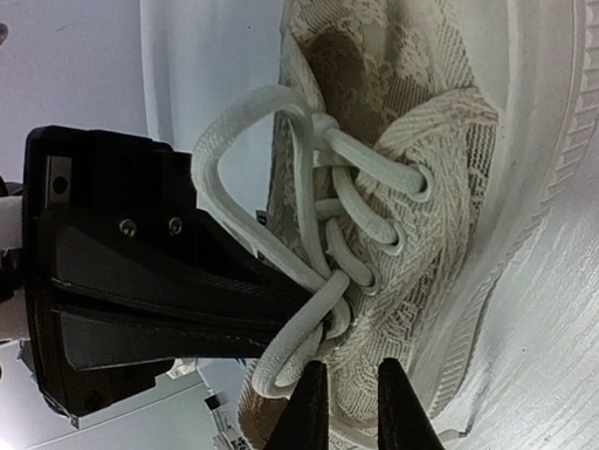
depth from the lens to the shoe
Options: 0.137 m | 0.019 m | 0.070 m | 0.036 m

0.070 m

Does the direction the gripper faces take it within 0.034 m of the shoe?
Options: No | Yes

No

